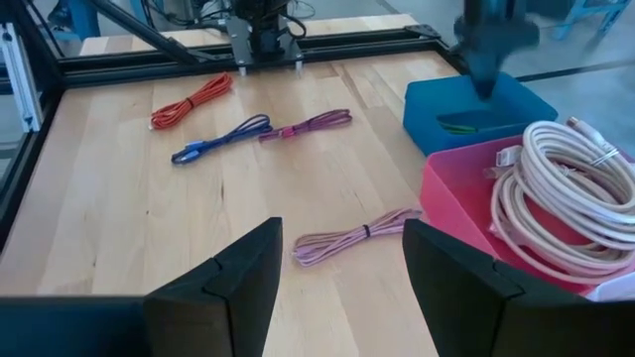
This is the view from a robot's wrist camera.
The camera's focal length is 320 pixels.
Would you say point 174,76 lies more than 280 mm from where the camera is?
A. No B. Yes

B.

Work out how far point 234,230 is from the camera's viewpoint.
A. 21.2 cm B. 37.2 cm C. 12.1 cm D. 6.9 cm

B.

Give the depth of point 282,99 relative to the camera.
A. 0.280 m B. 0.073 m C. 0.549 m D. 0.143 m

C.

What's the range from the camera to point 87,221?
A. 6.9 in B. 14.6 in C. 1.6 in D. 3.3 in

B.

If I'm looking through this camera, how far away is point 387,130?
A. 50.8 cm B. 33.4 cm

A.

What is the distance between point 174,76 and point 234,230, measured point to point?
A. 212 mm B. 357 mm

B.

